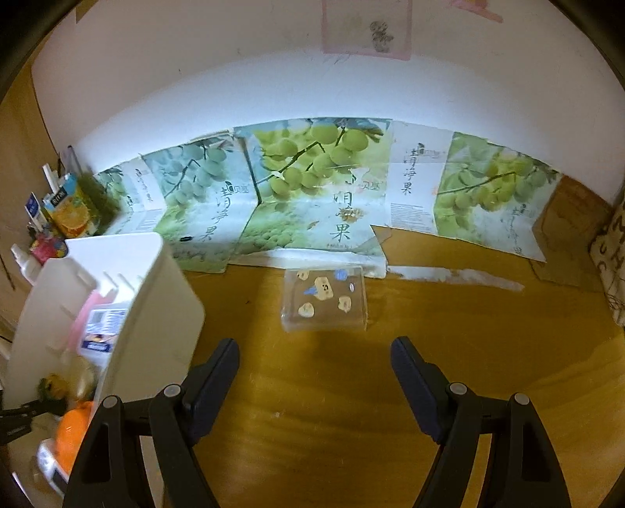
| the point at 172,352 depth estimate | 0.141 metres. |
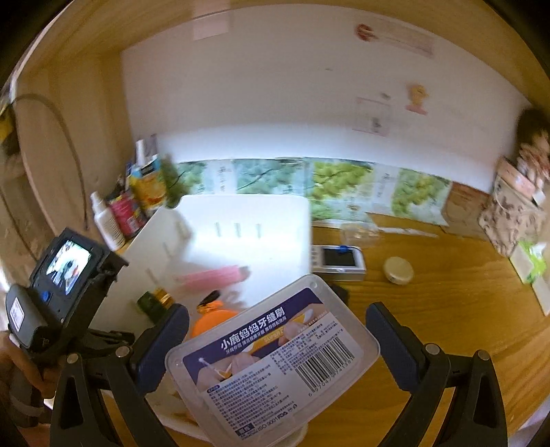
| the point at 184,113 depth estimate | 0.363 metres. |
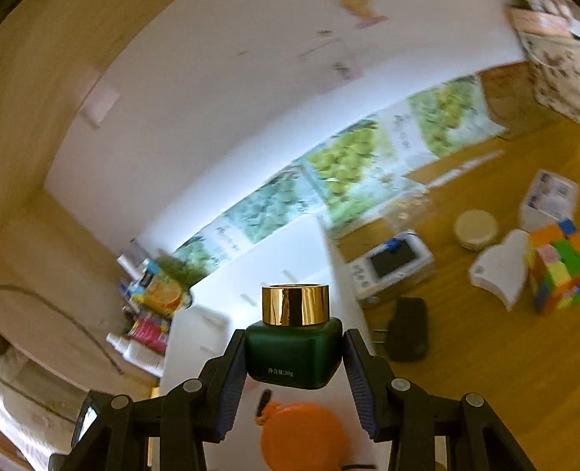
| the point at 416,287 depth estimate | 0.241 metres. |
